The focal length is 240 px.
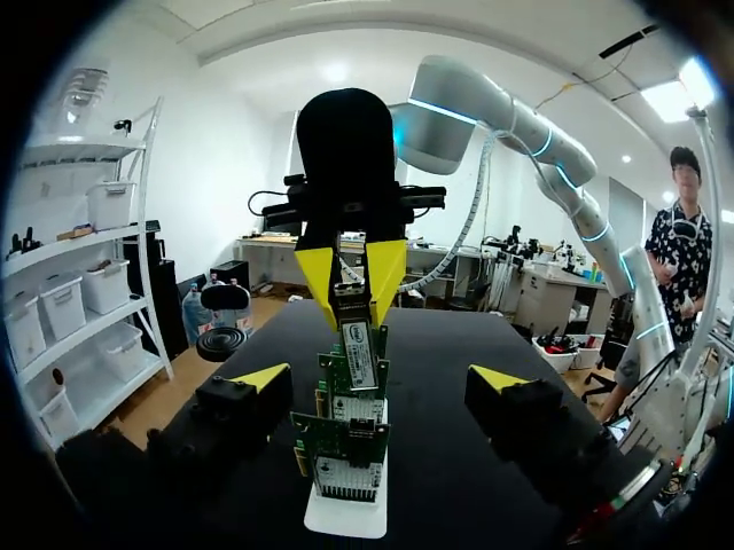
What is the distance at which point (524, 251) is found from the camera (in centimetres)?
190.9

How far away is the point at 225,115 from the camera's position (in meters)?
1.795

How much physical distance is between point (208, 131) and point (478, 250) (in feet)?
11.062

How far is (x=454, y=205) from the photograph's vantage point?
9.560ft

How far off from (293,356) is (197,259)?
2261 millimetres

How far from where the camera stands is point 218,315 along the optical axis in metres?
1.681

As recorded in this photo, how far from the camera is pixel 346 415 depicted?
0.212m

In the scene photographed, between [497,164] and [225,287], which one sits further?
[497,164]

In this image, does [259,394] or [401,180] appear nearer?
[259,394]

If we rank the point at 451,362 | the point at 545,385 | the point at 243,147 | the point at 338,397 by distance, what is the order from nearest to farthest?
1. the point at 545,385
2. the point at 338,397
3. the point at 451,362
4. the point at 243,147

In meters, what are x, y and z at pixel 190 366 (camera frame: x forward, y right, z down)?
(1.273, -1.353, 0.620)

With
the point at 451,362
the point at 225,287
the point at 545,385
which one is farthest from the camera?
the point at 225,287

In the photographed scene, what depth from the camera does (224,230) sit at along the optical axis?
230.8 cm

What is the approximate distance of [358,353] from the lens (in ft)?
0.377

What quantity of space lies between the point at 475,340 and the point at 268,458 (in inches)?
20.34

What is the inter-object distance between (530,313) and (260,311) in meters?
2.661

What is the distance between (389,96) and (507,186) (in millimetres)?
1937

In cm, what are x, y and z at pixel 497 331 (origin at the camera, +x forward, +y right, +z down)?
(60.8, 33.3, 14.4)

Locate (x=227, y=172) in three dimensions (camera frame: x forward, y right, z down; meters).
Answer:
(2.159, -1.715, -1.231)

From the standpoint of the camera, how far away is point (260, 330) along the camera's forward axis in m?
0.522

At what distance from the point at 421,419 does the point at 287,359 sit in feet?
0.898

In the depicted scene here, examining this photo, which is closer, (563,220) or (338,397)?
(338,397)

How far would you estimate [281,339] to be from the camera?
0.499 m
